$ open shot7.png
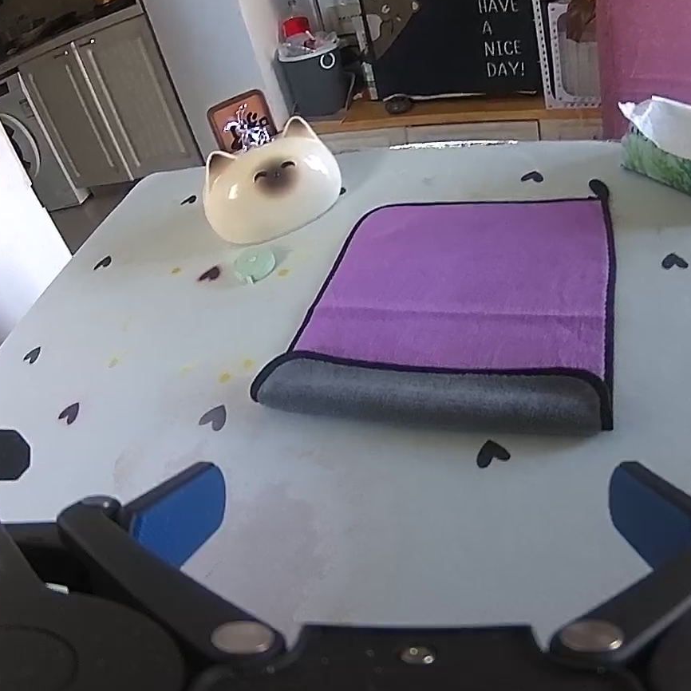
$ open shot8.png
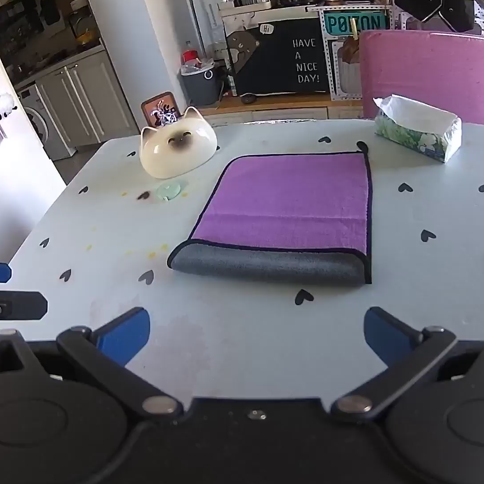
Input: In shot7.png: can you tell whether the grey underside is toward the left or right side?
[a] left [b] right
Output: [b]
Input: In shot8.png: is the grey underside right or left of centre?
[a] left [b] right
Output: [b]
